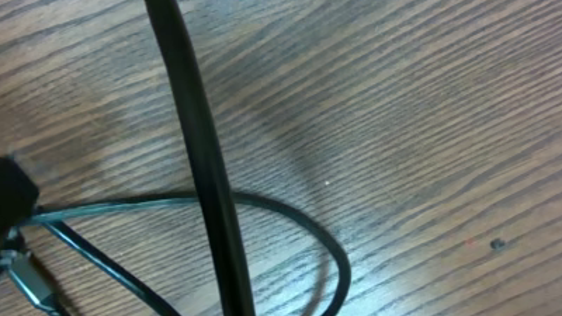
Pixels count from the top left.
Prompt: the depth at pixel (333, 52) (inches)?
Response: 7.2

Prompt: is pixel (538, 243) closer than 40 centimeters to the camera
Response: Yes

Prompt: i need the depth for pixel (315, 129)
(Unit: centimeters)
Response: 19.1

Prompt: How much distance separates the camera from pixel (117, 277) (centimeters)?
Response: 19.9

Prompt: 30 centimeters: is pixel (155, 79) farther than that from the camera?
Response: No

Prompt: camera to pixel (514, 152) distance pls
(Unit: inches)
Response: 8.0

